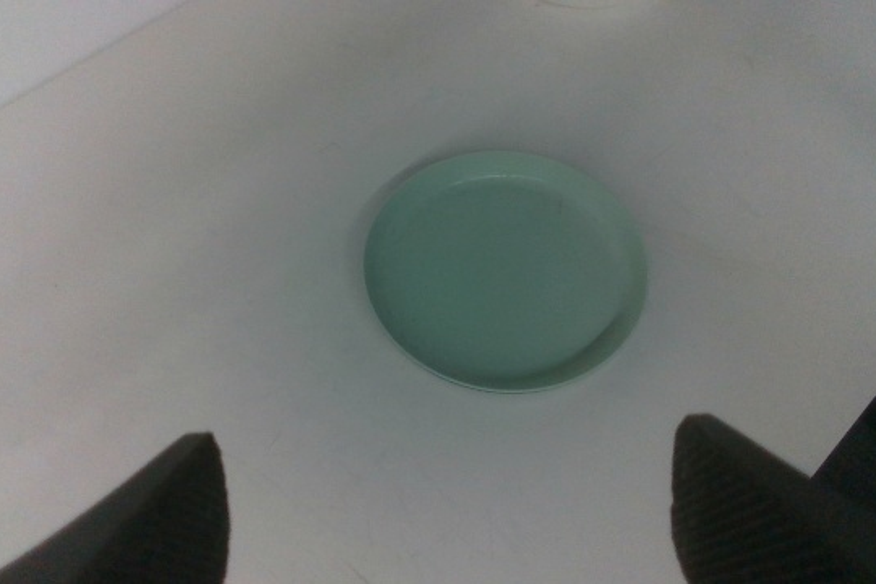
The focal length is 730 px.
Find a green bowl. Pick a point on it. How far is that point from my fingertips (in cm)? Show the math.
Where the fingertips would meet: pixel (462, 472), depth ≈ 11.9 cm
Green bowl: pixel (506, 270), depth ≈ 50.0 cm
Ahead = object depth - fingertip depth = 50.0 - 11.9 = 38.1 cm
Right of the fingertips ≈ 4.2 cm
Down from the fingertips ≈ -4.6 cm
Distance = √(ahead² + right² + down²) = √(38.1² + 4.2² + (-4.6)²) = 38.6 cm
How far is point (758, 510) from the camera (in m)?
0.093
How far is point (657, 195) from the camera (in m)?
0.534
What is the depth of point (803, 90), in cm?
58.2
